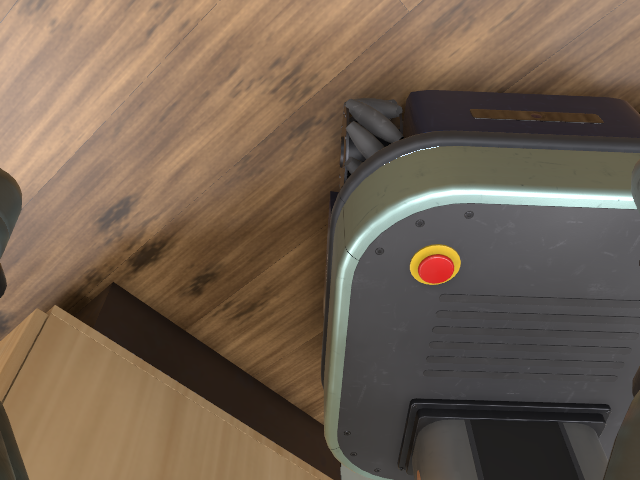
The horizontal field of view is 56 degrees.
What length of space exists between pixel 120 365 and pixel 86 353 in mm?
52

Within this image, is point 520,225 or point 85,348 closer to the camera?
point 520,225

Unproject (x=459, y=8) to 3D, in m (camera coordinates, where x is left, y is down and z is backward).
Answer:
(-0.156, -0.258, -0.666)

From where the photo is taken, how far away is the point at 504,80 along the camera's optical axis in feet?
2.347

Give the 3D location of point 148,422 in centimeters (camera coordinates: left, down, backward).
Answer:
(23.2, 24.7, -80.6)

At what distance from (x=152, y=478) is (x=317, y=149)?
0.471m

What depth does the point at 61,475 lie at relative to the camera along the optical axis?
2.205 feet

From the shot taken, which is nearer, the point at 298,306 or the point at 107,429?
the point at 107,429

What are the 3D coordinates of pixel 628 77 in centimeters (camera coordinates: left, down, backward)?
(-36.8, -19.4, -71.3)

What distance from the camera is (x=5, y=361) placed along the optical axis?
0.707 metres

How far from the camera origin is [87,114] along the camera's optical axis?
2.437ft

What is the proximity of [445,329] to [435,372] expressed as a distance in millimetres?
65

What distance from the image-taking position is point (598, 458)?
0.640m

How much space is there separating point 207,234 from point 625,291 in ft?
1.755

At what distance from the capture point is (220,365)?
38.72 inches

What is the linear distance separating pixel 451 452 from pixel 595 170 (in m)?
0.324

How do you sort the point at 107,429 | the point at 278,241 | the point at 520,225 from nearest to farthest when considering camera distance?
the point at 520,225 < the point at 107,429 < the point at 278,241

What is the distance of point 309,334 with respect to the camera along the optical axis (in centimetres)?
97.0

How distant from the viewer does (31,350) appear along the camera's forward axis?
0.732 m

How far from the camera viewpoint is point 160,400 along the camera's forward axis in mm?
844

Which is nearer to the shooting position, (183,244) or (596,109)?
(596,109)

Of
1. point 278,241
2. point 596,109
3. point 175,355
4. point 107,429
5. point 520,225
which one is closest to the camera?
point 520,225

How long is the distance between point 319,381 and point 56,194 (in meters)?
0.523
